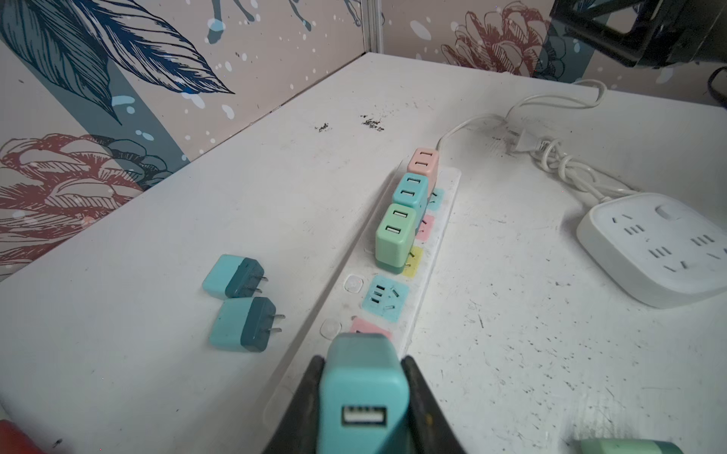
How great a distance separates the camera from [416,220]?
235 millimetres

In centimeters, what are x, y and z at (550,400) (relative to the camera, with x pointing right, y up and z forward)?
(14.2, -12.7, 19.2)

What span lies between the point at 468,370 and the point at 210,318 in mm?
250

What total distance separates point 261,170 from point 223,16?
0.28 metres

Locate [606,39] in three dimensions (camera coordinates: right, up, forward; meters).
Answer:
(0.194, 0.135, 0.202)

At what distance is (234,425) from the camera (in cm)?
20.4

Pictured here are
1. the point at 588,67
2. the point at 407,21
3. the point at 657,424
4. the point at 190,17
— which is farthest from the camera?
the point at 407,21

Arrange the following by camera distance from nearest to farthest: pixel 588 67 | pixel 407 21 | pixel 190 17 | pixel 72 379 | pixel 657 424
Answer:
pixel 657 424, pixel 72 379, pixel 190 17, pixel 588 67, pixel 407 21

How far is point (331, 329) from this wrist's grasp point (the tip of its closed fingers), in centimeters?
12.5

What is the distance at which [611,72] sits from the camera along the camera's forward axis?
47.9 centimetres

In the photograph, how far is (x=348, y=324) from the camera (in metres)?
0.21

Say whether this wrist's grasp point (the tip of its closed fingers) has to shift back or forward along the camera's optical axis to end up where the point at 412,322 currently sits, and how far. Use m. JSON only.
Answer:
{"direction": "forward", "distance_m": 0.117}

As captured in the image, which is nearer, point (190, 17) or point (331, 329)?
point (331, 329)

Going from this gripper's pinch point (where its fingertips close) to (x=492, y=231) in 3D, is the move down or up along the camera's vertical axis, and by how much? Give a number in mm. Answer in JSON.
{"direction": "up", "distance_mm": 40}

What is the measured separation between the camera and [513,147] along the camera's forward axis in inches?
14.30

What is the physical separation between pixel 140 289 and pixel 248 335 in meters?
0.17

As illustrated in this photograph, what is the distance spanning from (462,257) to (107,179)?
1.764 feet

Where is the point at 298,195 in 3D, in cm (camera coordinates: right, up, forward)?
(-9.0, 3.4, 36.5)

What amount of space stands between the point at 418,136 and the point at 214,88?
389 millimetres

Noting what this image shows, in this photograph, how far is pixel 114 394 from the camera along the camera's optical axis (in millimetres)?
227

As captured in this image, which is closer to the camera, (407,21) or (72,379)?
(72,379)

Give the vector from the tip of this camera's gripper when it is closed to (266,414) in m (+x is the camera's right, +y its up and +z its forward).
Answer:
(-0.067, -0.077, 0.087)

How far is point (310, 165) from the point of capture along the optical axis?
40.9 cm

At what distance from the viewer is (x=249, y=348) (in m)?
0.23

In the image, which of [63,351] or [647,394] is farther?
[63,351]

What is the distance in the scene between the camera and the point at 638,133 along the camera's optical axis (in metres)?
0.37

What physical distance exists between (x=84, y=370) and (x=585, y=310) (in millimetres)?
468
